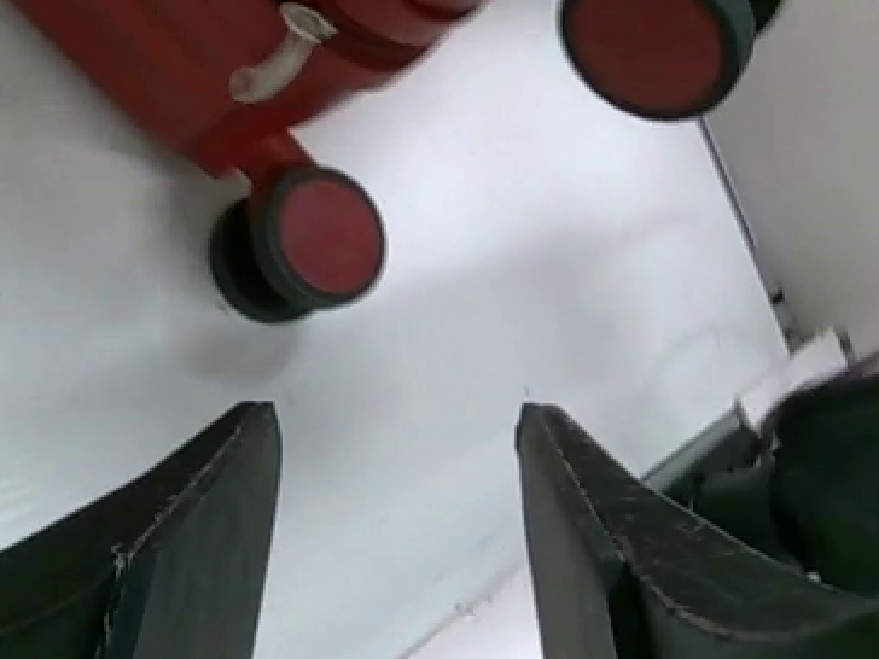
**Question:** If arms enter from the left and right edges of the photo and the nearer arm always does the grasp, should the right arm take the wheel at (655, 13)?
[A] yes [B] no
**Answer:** A

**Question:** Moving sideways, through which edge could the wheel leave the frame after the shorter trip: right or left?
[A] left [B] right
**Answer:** B

